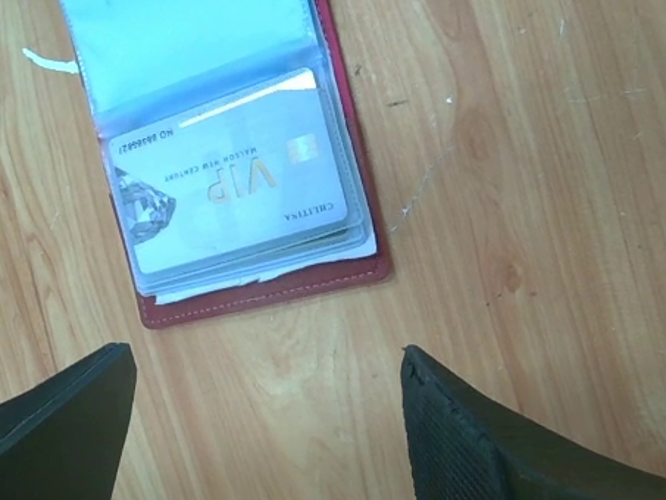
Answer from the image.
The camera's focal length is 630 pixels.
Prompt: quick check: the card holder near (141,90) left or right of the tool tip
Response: Left.

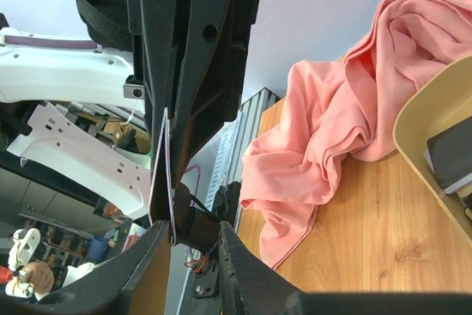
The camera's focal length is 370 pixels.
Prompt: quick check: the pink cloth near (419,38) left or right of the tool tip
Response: Right.

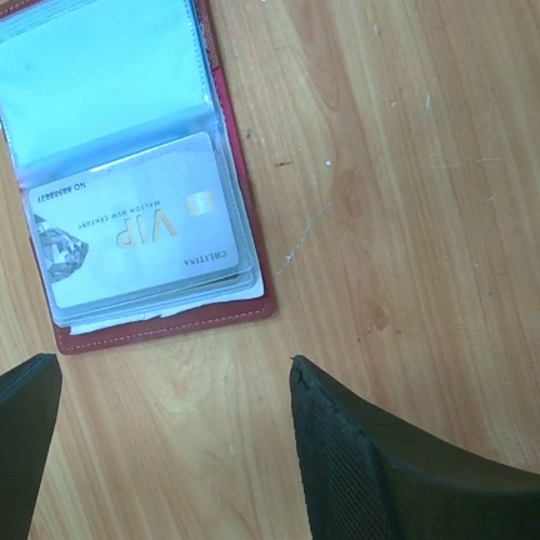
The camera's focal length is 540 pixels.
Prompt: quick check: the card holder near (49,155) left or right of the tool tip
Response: Left.

